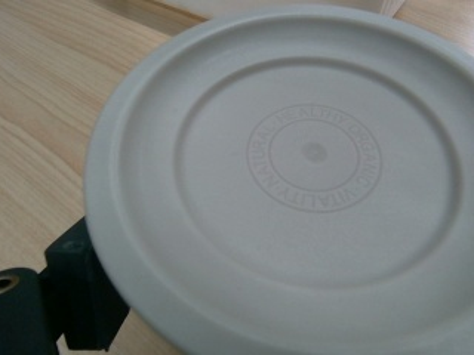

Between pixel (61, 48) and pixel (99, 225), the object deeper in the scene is pixel (61, 48).
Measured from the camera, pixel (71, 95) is 8.2 in away.
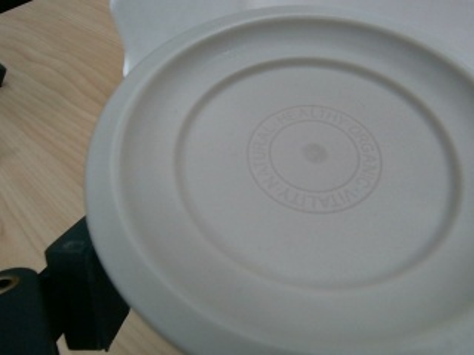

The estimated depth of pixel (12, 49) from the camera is 14.2 in.
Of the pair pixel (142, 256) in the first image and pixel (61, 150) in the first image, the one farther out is pixel (61, 150) in the first image.
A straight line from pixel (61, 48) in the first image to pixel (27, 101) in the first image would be 2.1 in long.
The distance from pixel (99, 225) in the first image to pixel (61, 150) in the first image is 5.4 in.
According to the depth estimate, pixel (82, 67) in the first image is 8.8 in from the camera.
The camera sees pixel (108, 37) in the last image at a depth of 14.1 in.
